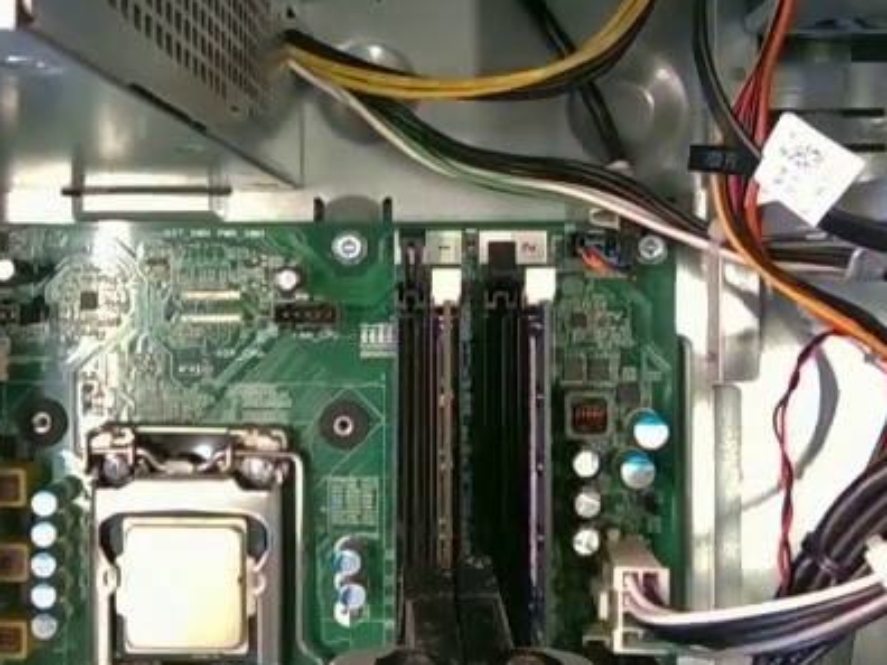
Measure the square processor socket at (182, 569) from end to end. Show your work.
Physical size ≈ 3.3 cm
Edge pixels: (182, 518), (182, 654)
Size in the image = 654 - 518 = 136 px
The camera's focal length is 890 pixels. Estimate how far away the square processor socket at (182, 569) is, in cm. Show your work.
Depth = focal length · physical size / size in the image = 890 · 3.3 / 136 = 21.6 cm
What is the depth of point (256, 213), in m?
0.222
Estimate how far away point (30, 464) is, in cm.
21.6
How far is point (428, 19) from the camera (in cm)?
22.7
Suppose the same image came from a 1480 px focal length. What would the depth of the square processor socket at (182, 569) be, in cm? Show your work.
Depth = focal length · physical size / size in the image = 1480 · 3.3 / 136 = 35.9 cm
